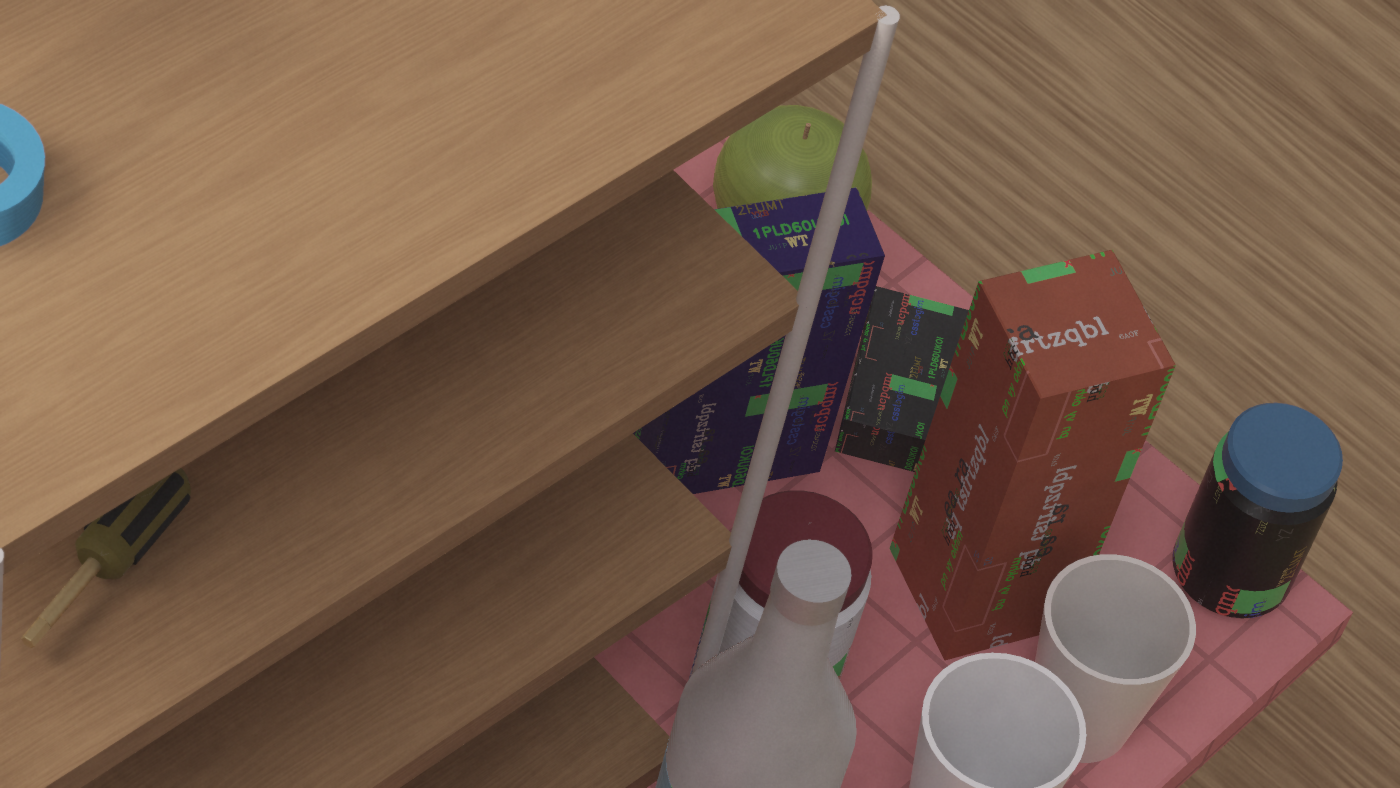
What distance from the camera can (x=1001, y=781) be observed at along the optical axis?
6.374 feet

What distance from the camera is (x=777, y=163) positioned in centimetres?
208.7

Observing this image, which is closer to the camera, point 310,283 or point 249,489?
point 310,283

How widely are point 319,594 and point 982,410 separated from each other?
1.472ft

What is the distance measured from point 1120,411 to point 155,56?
1.885ft

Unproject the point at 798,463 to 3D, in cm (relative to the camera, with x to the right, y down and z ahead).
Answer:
(4.8, 3.4, 205.3)

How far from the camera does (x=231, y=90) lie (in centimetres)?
145.9

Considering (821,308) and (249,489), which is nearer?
(249,489)

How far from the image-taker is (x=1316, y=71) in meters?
3.26

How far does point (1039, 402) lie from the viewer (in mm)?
1841

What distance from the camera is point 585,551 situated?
178.7 cm

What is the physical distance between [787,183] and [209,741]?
0.52 meters

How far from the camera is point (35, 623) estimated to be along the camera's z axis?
150.6 cm

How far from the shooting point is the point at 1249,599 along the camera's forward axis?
6.665 ft

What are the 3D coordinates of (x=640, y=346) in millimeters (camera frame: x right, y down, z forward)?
(-23, -19, 1638)

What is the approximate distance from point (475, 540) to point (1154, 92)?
153.8 cm

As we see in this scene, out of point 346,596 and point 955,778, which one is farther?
point 955,778
